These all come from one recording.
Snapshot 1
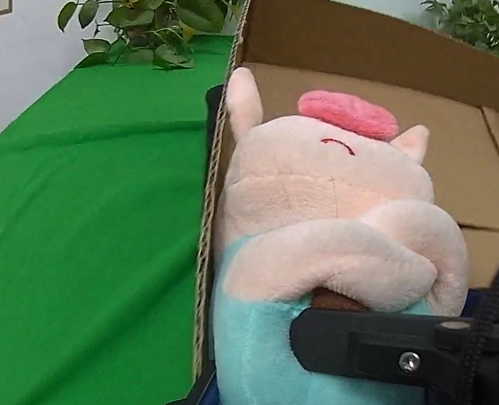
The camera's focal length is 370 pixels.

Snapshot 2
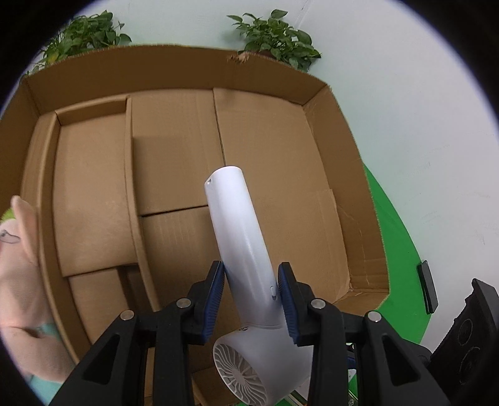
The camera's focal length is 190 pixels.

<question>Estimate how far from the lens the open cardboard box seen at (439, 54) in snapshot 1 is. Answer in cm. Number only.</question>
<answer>29.8</answer>
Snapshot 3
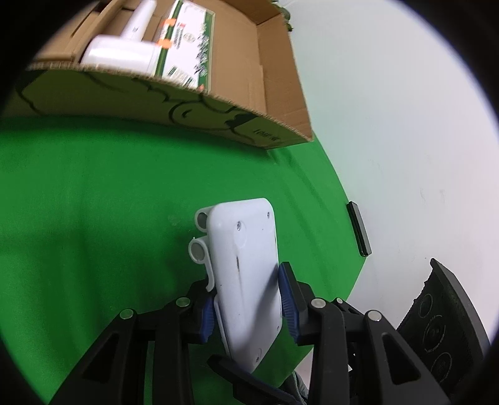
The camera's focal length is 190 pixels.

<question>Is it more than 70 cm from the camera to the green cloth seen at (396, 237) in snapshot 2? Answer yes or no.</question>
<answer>no</answer>
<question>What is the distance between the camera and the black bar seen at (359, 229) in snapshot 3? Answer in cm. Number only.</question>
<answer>48.4</answer>
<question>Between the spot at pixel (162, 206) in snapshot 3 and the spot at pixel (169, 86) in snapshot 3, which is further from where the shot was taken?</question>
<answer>spot at pixel (162, 206) in snapshot 3</answer>
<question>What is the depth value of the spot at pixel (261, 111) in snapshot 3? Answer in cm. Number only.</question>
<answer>27.0</answer>
